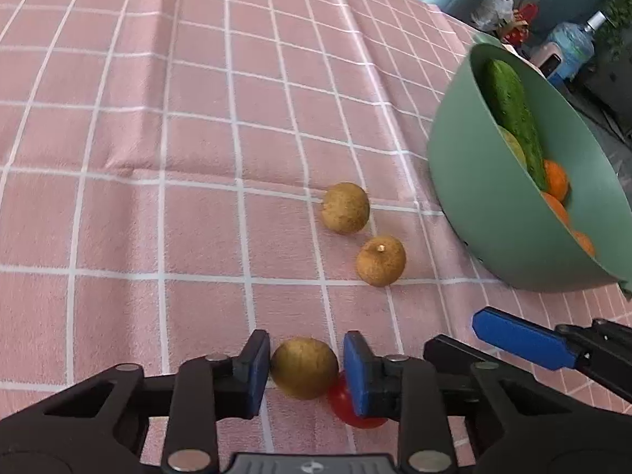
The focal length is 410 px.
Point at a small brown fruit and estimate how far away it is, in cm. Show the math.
Location: (381, 261)
Edge pixels: (380, 236), (380, 286)
Span in the image = 286 - 236 = 50 px
Actual span ~ 2.5 cm
Distance from the camera = focal length * actual span / span in the image = 410 * 2.5 / 50 = 20.5 cm
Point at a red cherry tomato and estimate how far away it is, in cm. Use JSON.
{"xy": [335, 390], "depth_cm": 16.0}
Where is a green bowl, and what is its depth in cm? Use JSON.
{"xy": [494, 207], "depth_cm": 20.8}
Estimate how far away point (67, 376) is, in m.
0.128
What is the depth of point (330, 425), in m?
0.166
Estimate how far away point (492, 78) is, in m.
0.267
